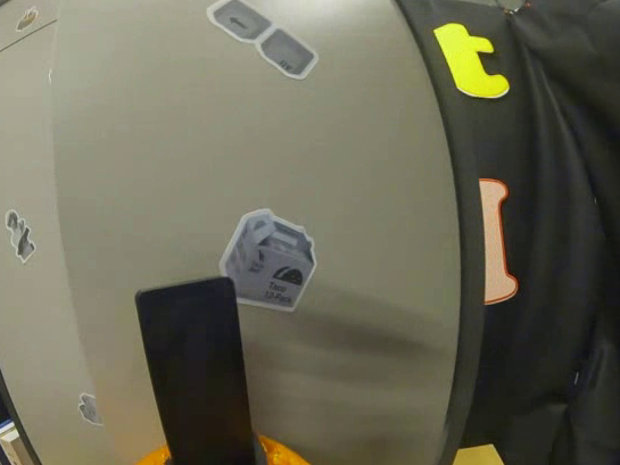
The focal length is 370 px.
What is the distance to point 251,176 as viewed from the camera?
145mm

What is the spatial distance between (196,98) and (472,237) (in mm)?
140

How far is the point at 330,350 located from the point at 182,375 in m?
0.067

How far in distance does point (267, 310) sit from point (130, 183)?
0.083 m

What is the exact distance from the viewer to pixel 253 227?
0.473 feet

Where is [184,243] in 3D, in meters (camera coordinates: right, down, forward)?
(-0.050, 0.005, 0.139)

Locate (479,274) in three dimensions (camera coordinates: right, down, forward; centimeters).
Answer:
(8.2, 1.9, 16.1)

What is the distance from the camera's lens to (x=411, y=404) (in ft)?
0.507

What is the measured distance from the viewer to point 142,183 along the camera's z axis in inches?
5.40

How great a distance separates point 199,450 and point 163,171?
0.127m

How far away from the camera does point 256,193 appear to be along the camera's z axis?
0.145 m

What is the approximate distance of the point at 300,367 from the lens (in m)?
0.147

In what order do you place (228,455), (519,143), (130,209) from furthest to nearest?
(519,143)
(130,209)
(228,455)

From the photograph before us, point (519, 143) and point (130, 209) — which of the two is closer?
point (130, 209)

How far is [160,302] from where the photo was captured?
11.2 cm

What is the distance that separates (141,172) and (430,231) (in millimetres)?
129

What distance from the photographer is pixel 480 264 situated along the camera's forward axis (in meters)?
0.161

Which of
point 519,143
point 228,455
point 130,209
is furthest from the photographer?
point 519,143

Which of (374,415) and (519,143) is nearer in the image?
(374,415)

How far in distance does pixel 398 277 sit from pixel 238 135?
97 millimetres

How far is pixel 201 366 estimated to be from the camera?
11.5 cm

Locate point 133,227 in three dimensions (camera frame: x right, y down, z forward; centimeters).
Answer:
(-7.1, -0.4, 13.5)

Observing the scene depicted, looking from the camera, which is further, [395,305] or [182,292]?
[395,305]
